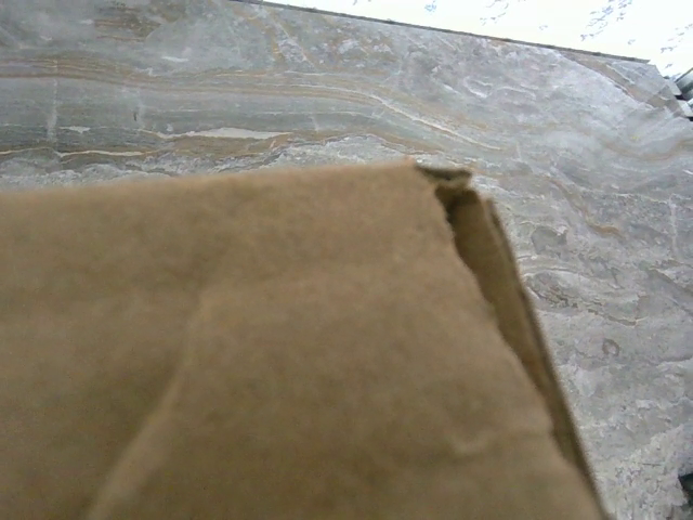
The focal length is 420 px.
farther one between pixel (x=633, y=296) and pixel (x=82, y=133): Pixel (x=633, y=296).
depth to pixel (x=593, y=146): 34.5 centimetres.
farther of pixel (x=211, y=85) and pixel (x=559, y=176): Pixel (x=559, y=176).
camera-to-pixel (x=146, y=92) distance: 22.8 centimetres.
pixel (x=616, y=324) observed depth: 27.4 centimetres.
